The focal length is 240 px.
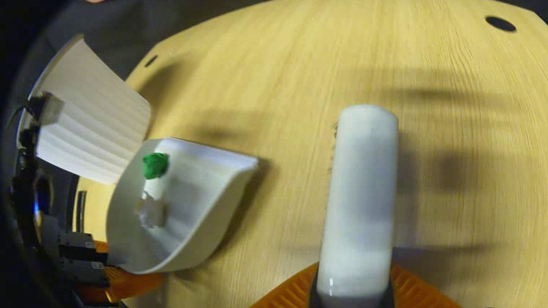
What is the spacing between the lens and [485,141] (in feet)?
0.415

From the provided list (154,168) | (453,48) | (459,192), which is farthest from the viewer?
(154,168)

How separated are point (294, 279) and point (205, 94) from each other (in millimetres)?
276

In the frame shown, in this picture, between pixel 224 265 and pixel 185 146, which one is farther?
pixel 185 146

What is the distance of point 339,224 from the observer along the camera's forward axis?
0.352 feet

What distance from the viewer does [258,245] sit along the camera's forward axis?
0.178 m

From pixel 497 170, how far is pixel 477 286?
10.6 centimetres

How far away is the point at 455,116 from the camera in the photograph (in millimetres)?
147

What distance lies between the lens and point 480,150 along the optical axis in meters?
0.127

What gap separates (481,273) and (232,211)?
0.209 meters

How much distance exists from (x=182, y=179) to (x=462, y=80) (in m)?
0.315

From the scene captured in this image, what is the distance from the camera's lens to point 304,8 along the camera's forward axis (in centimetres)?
32.2

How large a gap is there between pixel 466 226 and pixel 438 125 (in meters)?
0.097

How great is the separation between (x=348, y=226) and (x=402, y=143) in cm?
10.0

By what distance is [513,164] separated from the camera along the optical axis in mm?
106

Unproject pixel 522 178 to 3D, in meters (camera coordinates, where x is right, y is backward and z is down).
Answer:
(0.186, -0.098, 0.018)

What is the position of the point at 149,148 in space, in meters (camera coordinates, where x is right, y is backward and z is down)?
(-0.176, -0.287, -0.011)

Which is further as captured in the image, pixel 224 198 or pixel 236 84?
pixel 236 84

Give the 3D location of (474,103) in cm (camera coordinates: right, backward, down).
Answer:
(17.1, -14.2, -5.7)

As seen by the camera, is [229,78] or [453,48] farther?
[229,78]

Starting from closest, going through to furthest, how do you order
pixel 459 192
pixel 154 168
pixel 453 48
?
pixel 459 192 → pixel 453 48 → pixel 154 168

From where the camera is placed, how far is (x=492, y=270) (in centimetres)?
8.6

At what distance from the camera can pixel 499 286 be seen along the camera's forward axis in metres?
0.076
